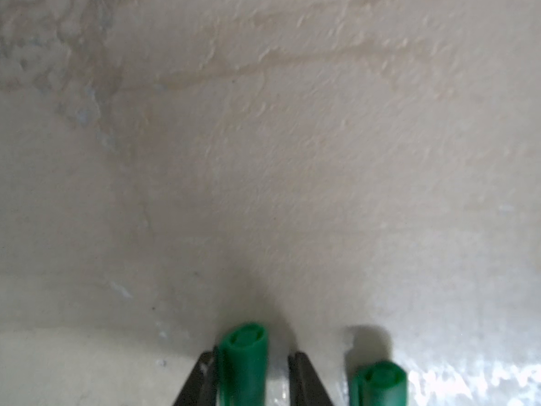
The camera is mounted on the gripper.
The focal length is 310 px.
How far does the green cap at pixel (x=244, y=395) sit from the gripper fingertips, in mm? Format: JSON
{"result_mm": 7}
